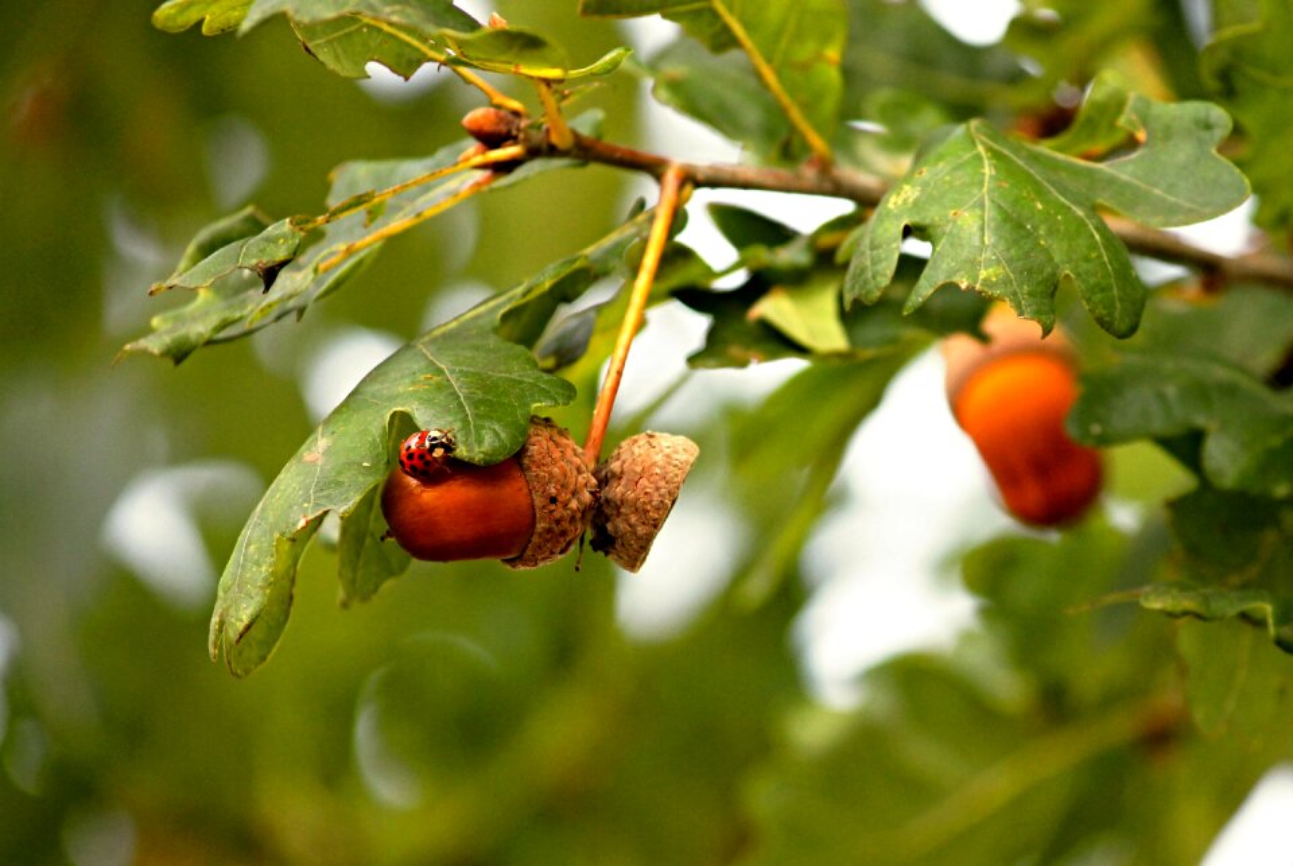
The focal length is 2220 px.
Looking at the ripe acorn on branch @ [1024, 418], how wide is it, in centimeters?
1.7
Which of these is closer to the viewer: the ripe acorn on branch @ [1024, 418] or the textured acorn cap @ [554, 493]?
textured acorn cap
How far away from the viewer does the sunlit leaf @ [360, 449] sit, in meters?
0.232
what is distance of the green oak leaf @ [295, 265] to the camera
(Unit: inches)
10.3
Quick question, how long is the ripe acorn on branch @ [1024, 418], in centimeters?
3.3
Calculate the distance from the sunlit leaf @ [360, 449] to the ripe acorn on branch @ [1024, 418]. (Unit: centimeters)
12.7
